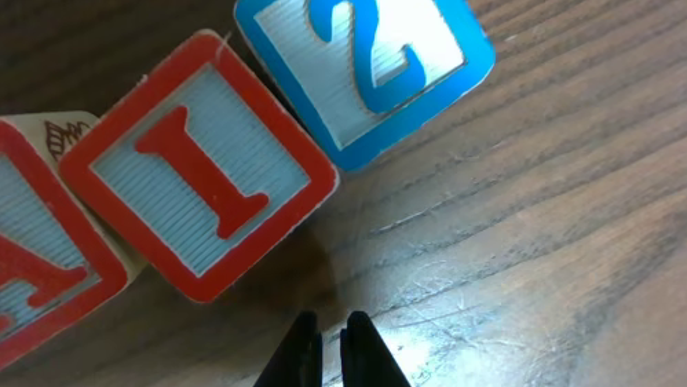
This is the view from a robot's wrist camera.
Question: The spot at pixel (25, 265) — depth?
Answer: 6.2cm.

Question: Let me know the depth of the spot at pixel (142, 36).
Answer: 8.6cm.

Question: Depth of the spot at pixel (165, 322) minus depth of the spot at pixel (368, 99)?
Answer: 3.2cm.

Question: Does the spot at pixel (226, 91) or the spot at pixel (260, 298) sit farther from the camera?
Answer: The spot at pixel (260, 298).

